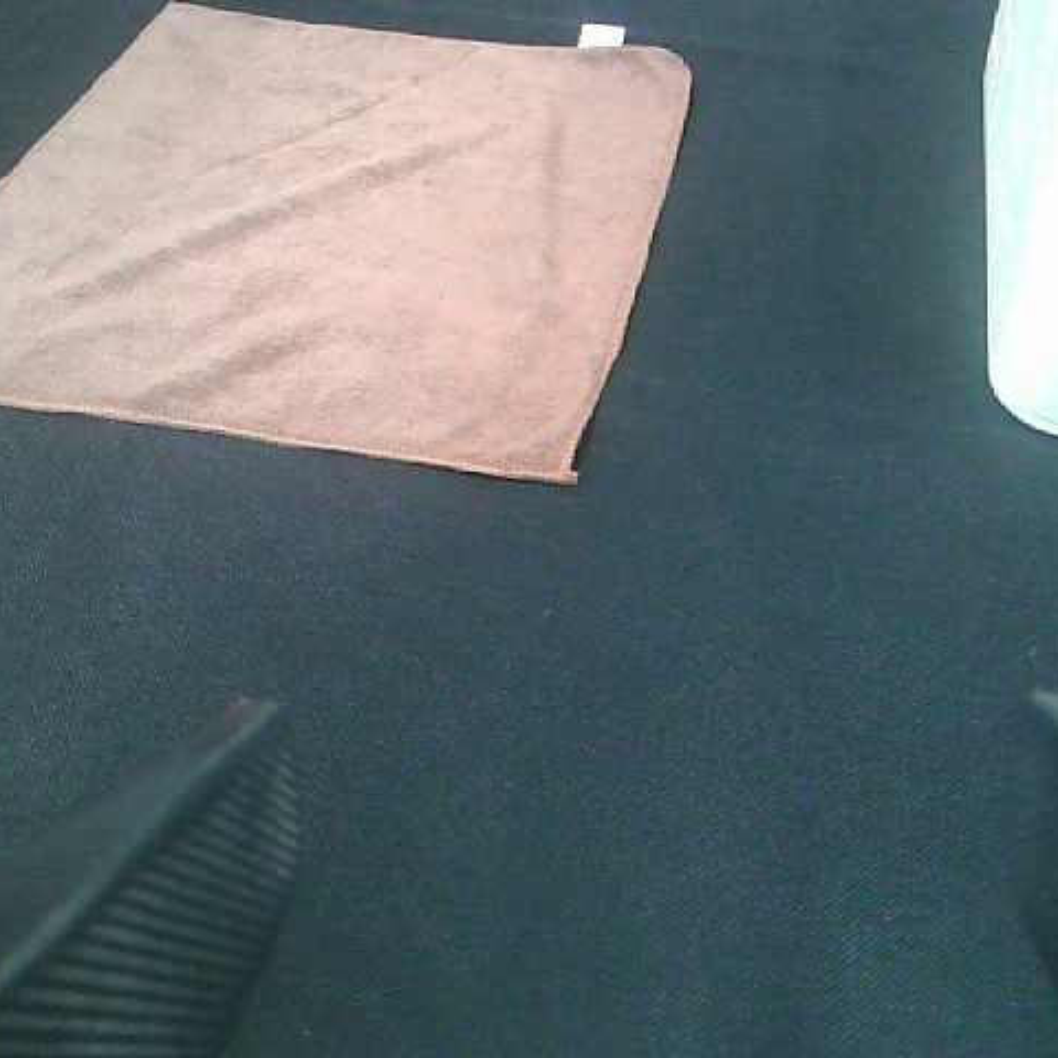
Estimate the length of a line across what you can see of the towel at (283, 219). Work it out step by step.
Physical size ≈ 33.2 cm
Endpoints: (0, 179), (642, 271)
Size in the image = sqrt((642 - 0)^2 + (271 - 179)^2) = 649 px
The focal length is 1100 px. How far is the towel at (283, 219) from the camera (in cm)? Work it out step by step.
Depth = focal length * physical size / size in the image = 1100 * 33.2 / 649 = 56.3 cm
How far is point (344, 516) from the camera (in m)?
0.44
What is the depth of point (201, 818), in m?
0.10
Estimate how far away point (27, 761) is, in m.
0.37
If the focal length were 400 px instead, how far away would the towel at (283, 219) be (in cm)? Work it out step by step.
Depth = focal length * physical size / size in the image = 400 * 33.2 / 649 = 20.5 cm
